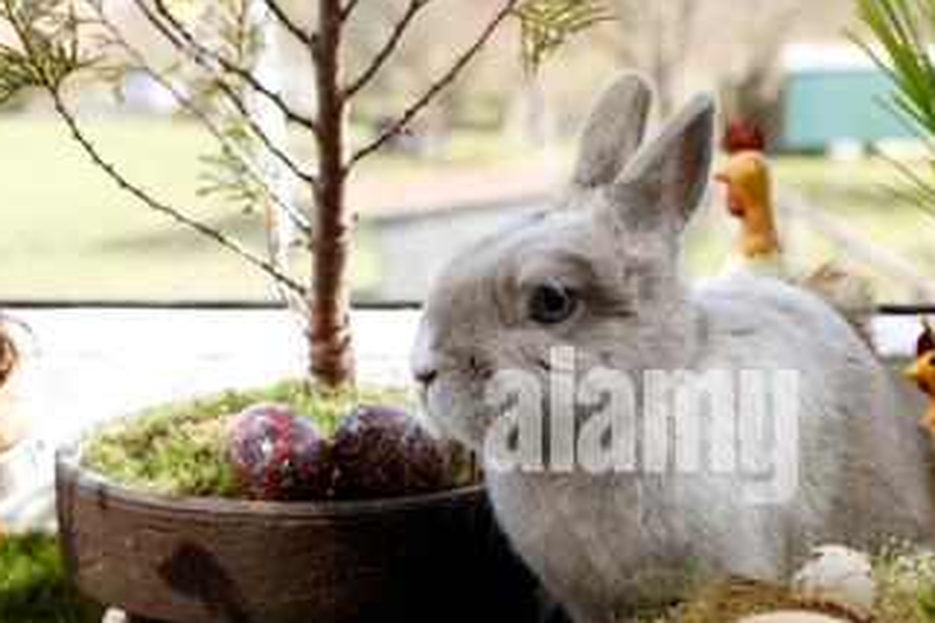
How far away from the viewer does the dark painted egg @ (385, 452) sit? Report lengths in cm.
106.6cm
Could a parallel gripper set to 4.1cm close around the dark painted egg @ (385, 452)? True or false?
False
